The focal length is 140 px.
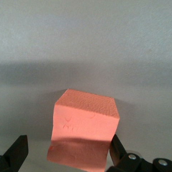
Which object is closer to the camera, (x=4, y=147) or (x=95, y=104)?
(x=95, y=104)

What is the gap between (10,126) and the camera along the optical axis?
0.200 meters

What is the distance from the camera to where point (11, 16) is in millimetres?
164

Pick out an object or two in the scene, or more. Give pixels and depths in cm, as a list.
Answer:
- block (86,122): 13.0 cm

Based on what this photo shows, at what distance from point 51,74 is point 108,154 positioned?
134 mm

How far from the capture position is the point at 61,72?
0.580ft

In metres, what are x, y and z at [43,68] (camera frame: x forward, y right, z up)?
(0.175, -0.054, 0.022)

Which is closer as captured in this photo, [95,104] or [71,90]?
[95,104]

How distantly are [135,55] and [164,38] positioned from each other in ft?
0.118

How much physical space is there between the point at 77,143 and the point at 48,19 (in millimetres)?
143

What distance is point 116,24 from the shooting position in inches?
6.40

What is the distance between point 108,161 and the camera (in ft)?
0.644

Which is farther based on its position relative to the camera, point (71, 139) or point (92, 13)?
point (92, 13)

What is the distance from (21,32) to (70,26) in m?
0.061

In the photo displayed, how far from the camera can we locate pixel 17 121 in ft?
0.646

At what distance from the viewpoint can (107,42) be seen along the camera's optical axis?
0.168m

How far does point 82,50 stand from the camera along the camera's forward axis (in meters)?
0.171

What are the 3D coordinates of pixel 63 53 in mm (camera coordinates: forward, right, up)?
(172, -29, 40)
